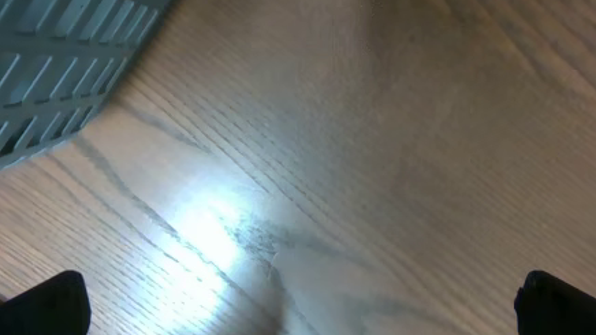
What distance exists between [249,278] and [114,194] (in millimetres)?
122

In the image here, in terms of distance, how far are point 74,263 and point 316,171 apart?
0.205m

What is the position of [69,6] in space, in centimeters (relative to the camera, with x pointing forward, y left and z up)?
(17.5, 9.3, 6.5)

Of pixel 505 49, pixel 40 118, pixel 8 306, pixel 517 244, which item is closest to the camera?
pixel 8 306

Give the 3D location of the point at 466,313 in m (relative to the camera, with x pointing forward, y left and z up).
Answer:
(0.340, -0.127, -0.110)

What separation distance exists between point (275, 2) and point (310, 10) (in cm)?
2.6

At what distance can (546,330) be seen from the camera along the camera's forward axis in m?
0.087

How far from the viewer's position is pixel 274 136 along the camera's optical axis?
327mm

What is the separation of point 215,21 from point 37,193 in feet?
0.635

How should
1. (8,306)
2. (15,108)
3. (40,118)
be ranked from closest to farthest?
(8,306) < (15,108) < (40,118)

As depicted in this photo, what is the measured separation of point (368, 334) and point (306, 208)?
10.9 cm

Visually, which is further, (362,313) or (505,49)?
(362,313)

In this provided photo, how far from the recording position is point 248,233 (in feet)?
1.117

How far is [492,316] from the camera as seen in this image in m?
0.339

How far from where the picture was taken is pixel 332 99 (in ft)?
1.049

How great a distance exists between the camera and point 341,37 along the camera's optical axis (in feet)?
1.024

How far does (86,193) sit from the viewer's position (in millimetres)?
344

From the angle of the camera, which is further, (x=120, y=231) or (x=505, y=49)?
(x=120, y=231)

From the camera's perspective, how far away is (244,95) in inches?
12.73

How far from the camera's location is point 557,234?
326 millimetres

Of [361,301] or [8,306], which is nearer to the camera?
[8,306]

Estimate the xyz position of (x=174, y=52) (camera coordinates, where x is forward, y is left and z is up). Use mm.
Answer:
(321, 91, 84)

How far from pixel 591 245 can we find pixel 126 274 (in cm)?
35.1
